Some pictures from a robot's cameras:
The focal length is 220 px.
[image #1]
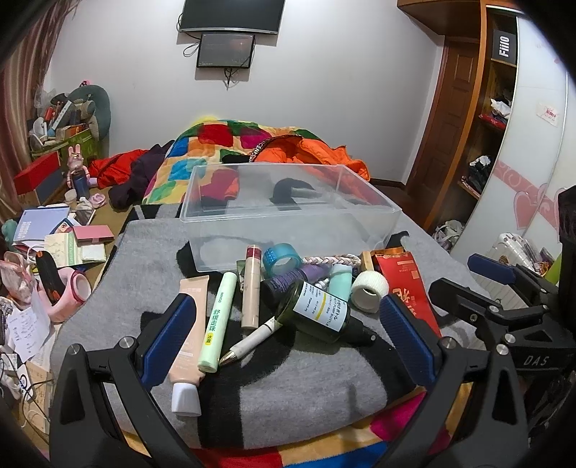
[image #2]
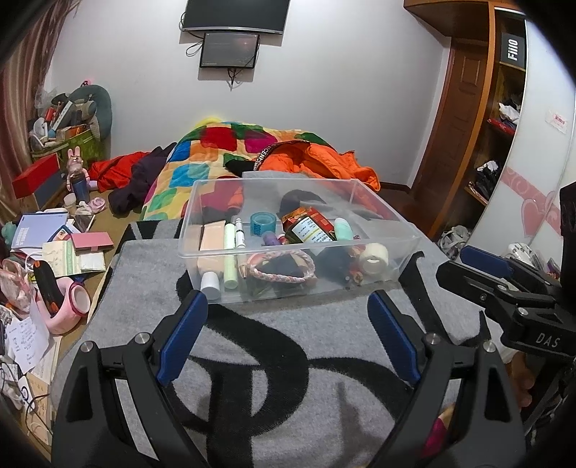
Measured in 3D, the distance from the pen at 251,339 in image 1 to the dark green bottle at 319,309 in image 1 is six centimetres.
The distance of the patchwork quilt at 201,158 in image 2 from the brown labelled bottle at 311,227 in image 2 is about sixty-two centimetres.
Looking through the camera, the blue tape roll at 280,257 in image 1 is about twenty-two centimetres away.
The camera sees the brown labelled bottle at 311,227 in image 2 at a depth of twenty-six centimetres.
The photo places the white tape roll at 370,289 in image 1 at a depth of twenty centimetres.
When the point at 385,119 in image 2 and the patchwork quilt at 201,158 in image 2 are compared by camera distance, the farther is the point at 385,119 in image 2.
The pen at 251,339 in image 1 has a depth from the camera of sixteen centimetres.
